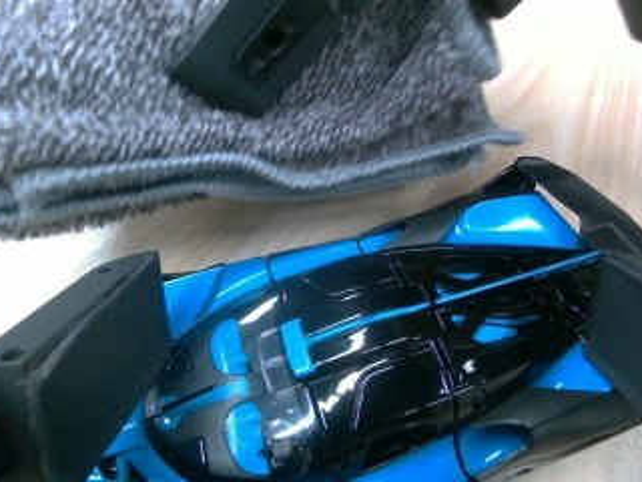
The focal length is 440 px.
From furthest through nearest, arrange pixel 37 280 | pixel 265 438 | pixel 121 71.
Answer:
pixel 37 280, pixel 121 71, pixel 265 438

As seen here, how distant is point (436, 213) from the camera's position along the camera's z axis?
0.380 feet

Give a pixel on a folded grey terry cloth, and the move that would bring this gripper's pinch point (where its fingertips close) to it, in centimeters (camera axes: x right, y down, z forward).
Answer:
[109, 121], offset (-6.1, -3.5, -1.2)

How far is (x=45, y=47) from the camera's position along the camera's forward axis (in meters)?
0.098

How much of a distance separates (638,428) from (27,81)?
16.8cm

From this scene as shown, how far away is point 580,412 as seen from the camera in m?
0.083

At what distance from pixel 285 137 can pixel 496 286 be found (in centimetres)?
6.2

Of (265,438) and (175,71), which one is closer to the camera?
(265,438)

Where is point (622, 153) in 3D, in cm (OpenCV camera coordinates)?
(12.2, -3.5, 17.2)

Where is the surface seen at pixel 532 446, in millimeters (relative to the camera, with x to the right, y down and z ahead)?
(40, 39, 81)

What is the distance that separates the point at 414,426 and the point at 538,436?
0.079 feet

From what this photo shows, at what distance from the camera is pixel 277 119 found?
112mm

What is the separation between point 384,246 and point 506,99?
12.5 cm

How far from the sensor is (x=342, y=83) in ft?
0.367

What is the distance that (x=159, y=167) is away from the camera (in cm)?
10.3

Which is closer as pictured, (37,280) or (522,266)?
(522,266)

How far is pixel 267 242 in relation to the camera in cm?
14.3

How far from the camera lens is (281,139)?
0.111 metres
